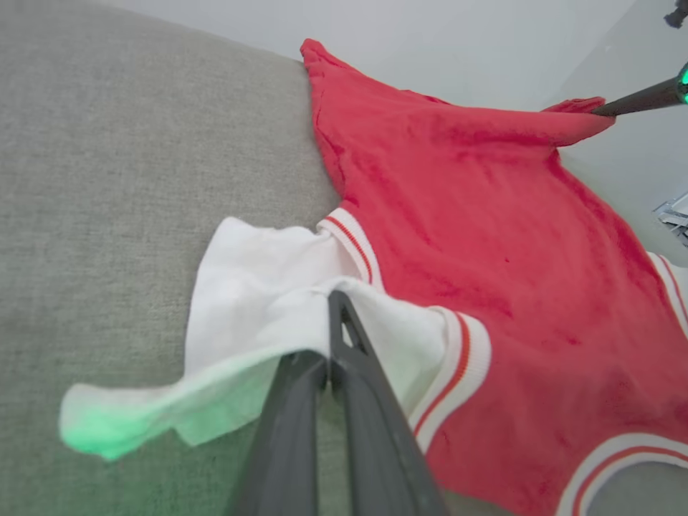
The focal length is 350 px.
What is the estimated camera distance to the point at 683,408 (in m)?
0.22

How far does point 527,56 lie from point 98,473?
72.9cm

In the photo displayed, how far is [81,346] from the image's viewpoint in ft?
0.37

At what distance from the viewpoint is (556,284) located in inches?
9.29

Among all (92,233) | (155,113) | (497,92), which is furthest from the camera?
(497,92)

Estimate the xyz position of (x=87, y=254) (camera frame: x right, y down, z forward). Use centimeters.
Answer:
(-9.8, -0.1, 13.0)

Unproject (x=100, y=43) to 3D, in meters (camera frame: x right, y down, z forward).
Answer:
(-0.153, -0.135, 0.208)

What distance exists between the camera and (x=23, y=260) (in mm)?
119

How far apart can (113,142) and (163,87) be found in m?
0.06

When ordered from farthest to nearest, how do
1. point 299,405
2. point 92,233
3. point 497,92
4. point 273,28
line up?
point 497,92, point 273,28, point 92,233, point 299,405

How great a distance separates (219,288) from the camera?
0.14 metres

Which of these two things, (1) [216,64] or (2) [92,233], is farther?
(1) [216,64]

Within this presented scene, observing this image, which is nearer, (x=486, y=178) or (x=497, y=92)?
(x=486, y=178)

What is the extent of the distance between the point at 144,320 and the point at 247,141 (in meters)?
0.12

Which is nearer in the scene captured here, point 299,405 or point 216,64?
point 299,405

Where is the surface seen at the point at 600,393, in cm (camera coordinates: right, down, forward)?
(13.6, 7.2, 19.3)

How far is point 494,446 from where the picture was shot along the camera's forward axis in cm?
15.3

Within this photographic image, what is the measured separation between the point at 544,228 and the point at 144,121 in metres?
0.28

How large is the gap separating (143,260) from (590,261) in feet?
0.99

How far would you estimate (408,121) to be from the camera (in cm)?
25.5

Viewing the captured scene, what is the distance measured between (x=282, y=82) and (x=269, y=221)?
0.15 meters

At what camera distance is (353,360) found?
2.96 inches

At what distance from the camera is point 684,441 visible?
0.21 meters
